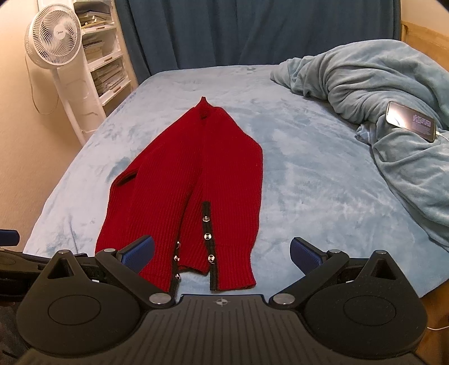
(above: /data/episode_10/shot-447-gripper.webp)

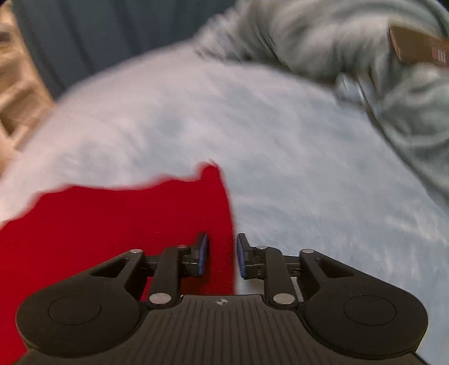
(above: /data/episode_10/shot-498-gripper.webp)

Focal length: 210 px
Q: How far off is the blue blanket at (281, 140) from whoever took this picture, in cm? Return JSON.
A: {"estimate_cm": 29.0}
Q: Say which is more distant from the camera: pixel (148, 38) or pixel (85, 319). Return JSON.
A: {"estimate": "pixel (148, 38)"}
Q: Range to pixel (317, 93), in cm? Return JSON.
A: {"estimate_cm": 37.2}
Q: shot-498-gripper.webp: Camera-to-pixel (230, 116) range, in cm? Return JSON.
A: {"estimate_cm": 35.6}
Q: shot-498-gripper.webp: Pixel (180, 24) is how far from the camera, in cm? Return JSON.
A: {"estimate_cm": 86.5}
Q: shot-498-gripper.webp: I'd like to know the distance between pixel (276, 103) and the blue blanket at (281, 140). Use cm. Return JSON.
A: {"estimate_cm": 11.8}
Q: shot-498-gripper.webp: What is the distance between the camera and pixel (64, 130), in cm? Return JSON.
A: {"estimate_cm": 53.8}
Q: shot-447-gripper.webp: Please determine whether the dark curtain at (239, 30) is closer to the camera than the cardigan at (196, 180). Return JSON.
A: {"estimate": false}
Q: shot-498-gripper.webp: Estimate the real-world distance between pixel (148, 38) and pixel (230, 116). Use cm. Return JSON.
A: {"estimate_cm": 98.0}
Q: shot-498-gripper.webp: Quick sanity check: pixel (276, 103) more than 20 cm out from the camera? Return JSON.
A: {"estimate": true}
